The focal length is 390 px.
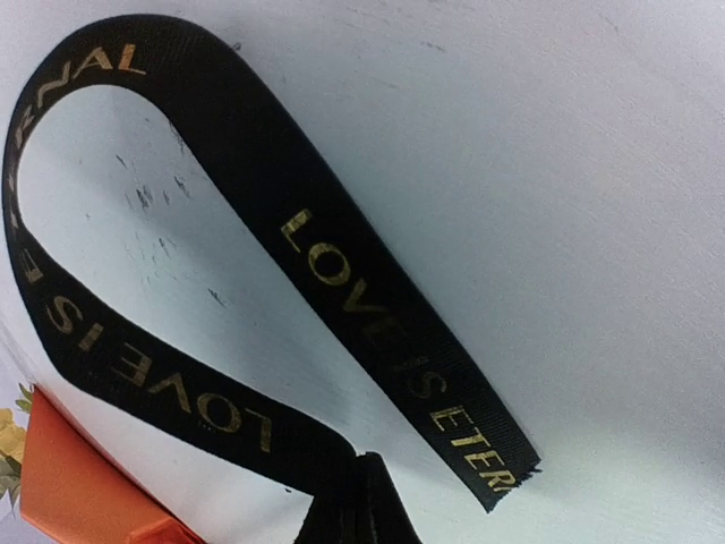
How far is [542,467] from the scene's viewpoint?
8.5cm

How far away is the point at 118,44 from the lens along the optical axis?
0.224ft

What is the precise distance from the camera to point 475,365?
7.7 cm

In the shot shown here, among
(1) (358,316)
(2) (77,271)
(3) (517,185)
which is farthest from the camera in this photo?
(2) (77,271)

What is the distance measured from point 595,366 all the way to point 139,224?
0.389 feet

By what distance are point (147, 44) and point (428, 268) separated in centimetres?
7.6

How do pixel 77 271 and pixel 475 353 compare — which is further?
pixel 77 271

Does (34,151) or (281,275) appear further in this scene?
(34,151)

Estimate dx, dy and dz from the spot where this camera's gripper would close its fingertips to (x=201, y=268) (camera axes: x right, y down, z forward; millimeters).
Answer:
(-42, -52, 3)

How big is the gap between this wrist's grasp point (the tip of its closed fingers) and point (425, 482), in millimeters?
26

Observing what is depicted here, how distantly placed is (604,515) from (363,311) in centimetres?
9.9

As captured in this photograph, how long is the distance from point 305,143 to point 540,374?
0.213 ft

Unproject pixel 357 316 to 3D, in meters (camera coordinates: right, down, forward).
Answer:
(0.001, 0.009, 0.083)

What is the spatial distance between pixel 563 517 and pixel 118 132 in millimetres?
170

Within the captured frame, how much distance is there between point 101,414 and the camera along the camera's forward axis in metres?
0.219

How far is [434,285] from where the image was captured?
72mm

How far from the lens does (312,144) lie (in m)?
0.068

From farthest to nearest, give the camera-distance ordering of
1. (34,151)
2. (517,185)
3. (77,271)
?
(77,271)
(34,151)
(517,185)

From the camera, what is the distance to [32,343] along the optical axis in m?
0.235

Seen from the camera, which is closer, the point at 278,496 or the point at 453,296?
the point at 453,296

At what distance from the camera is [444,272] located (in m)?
0.070

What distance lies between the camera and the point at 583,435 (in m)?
0.075

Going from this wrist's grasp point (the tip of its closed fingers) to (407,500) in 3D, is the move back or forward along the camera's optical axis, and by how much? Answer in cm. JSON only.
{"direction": "back", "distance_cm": 2.4}

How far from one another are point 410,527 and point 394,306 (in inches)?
1.76

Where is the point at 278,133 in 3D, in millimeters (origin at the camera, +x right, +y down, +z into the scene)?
(-14, -26, 69)

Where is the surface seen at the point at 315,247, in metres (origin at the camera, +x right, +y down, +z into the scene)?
(-0.008, -0.005, 0.078)

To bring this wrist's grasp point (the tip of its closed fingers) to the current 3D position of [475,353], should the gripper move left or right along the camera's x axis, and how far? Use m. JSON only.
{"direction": "right", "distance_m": 0.022}
